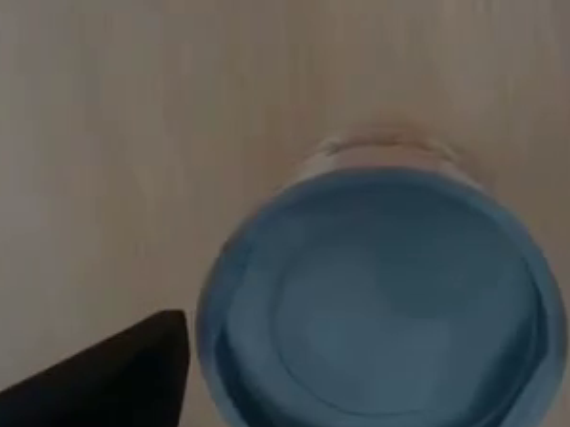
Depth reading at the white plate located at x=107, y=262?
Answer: I don't see the white plate anywhere in the frame.
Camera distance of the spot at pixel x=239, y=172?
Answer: 16.1 cm
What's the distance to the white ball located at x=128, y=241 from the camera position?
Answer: There isn't a white ball in this view.
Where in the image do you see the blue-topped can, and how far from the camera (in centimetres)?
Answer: x=380, y=328, 11.4 cm
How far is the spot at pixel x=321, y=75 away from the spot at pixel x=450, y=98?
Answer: 3.2 cm
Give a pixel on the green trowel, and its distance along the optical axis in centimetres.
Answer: No green trowel in view, so I can't say.
